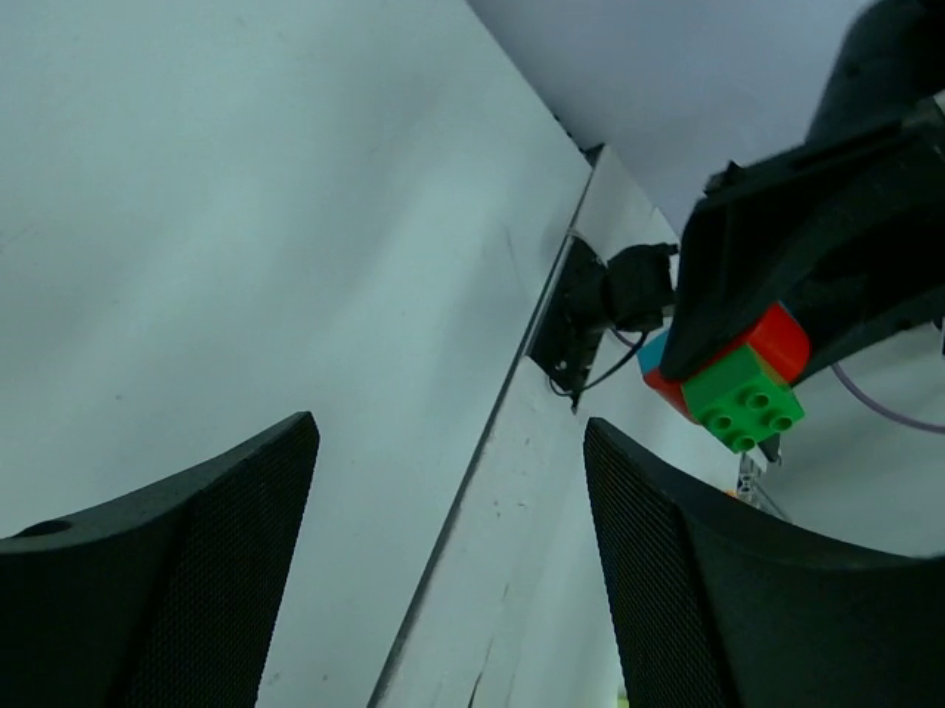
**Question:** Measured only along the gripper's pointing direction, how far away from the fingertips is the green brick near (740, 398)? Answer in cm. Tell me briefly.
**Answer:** Something like 4.8 centimetres.

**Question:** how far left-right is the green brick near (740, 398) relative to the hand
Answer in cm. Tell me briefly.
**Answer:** Probably 10.9 centimetres to the right.

